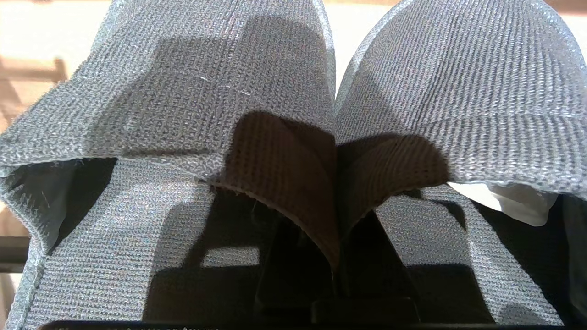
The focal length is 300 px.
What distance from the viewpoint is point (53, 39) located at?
464 millimetres

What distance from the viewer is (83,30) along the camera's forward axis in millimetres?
460

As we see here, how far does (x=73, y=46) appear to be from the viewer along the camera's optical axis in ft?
1.527

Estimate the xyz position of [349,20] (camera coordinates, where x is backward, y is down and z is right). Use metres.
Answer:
(-0.449, -0.220, 0.084)

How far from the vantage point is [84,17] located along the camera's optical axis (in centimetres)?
45.7

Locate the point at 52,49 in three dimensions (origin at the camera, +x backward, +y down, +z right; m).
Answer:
(-0.467, -0.184, -0.386)

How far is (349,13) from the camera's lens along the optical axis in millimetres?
448

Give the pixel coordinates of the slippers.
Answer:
[207, 83]

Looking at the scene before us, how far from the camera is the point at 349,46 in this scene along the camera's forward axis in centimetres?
45.3

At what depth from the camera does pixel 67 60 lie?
1.541 ft

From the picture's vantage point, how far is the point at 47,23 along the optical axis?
459 mm
